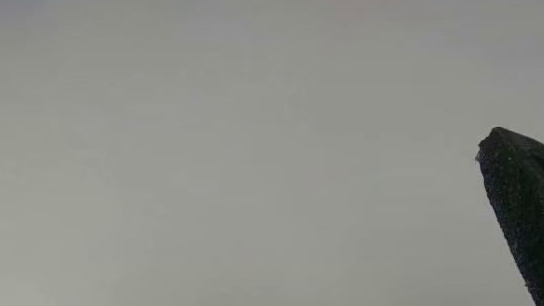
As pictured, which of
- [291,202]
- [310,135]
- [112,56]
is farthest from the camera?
[112,56]

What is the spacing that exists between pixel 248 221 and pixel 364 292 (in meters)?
0.060

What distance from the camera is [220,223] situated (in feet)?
0.957

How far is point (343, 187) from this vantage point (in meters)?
0.314

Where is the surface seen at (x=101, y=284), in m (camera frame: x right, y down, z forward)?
(-0.071, 0.054, 0.261)

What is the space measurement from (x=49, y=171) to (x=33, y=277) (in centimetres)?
6.9

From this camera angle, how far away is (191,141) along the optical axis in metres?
0.337

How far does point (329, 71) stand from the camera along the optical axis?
1.292 feet

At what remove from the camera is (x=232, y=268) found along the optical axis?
272 millimetres

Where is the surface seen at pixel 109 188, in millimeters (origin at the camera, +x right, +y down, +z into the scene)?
(-79, 17, 306)

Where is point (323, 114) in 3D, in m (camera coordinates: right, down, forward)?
(0.026, -0.021, 0.360)

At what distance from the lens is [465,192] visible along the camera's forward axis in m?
0.315

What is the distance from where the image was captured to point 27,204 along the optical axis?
0.967ft

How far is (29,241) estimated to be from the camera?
0.276m

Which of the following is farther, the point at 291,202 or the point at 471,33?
the point at 471,33

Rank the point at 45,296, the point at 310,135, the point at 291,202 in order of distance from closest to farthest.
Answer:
the point at 45,296, the point at 291,202, the point at 310,135

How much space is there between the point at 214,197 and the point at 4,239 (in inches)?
3.86

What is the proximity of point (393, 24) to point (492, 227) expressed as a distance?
185mm

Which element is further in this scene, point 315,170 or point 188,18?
point 188,18

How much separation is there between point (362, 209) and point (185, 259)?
85mm

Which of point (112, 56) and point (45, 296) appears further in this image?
point (112, 56)

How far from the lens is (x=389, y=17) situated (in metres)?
0.448

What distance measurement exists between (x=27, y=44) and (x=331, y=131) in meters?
0.209
